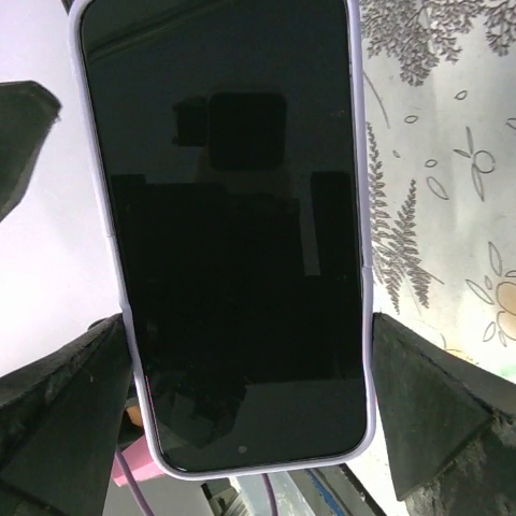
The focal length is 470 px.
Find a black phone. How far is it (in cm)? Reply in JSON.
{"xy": [221, 80], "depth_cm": 11.7}
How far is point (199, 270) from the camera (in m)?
0.132
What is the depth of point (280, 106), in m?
0.118
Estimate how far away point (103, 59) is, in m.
0.116
